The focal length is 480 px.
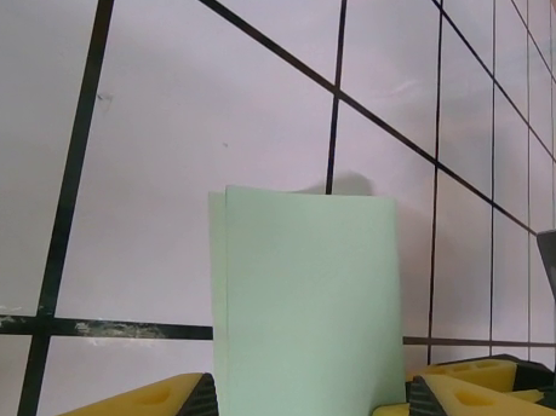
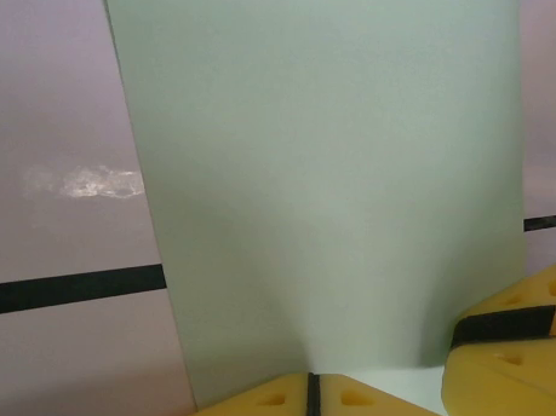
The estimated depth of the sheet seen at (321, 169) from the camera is 9.1 centimetres.
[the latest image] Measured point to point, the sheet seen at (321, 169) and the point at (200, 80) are 2.8 centimetres apart.
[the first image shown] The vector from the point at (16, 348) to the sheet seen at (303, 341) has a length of 9.6 centimetres.
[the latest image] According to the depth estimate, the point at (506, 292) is 11.6 centimetres from the camera.
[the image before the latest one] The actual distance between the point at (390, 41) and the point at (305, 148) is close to 9.5 centimetres.
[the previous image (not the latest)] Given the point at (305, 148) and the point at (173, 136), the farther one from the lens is the point at (305, 148).
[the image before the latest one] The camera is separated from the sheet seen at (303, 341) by 17.2 centimetres.
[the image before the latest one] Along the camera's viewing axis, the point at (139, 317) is 12.5 centimetres out.
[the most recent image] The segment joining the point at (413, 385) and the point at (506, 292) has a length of 3.3 centimetres.
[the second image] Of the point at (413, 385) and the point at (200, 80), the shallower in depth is the point at (200, 80).
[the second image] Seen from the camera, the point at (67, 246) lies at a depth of 6.7 centimetres.
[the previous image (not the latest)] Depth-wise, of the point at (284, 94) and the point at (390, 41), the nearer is the point at (284, 94).
